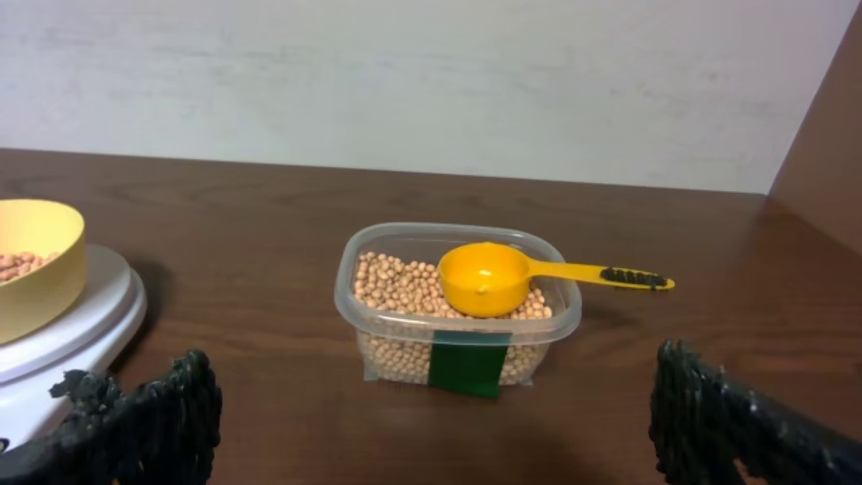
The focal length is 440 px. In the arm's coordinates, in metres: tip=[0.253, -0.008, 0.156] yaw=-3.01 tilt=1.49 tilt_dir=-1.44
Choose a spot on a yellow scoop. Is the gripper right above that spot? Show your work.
Yellow scoop: at (486, 278)
Going straight down, the gripper lands: below the image
Gap right in the image ≈ 0.044 m
Gap up in the image ≈ 0.182 m
Image right, in the arm's axes = (cos(yaw), sin(yaw)) = (cos(-3.01), sin(-3.01)) = (-0.991, -0.131)
Image up, in the arm's axes = (-sin(yaw), cos(yaw)) = (0.131, -0.991)
Move = gap right × image right + gap up × image up = 0.044 × (-0.991, -0.131) + 0.182 × (0.131, -0.991) = (-0.020, -0.186) m
New position = tip + move = (0.253, -0.008) + (-0.020, -0.186) = (0.233, -0.194) m
Length of the move = √((-0.020)² + (-0.186)²) = 0.187 m
Lined up (within 0.02 m)? 0.187 ≥ 0.02, so no
